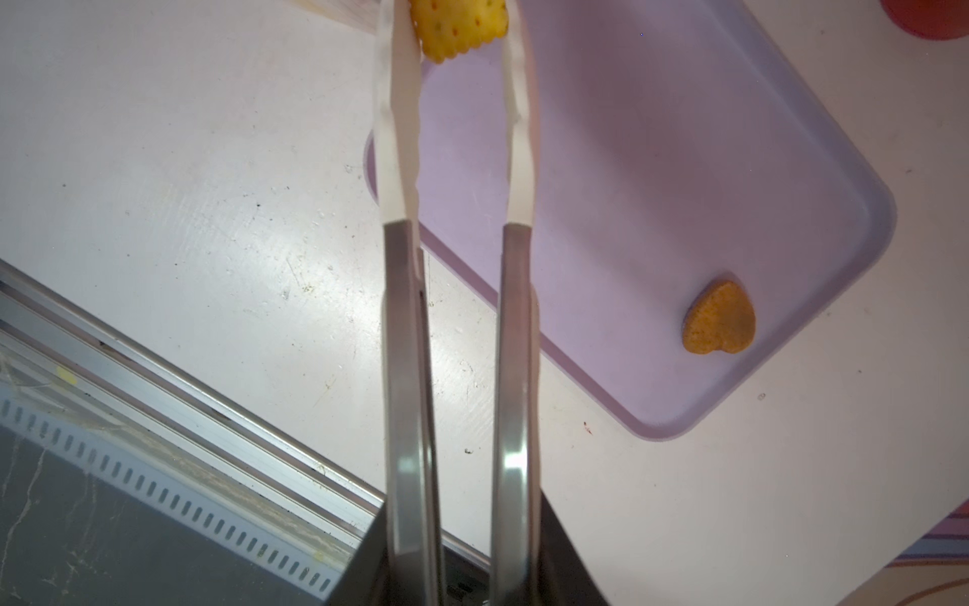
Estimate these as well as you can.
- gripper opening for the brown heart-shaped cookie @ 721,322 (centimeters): 5
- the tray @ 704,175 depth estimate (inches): 9
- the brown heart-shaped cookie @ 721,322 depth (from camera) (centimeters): 25
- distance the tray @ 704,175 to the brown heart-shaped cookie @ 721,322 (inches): 4
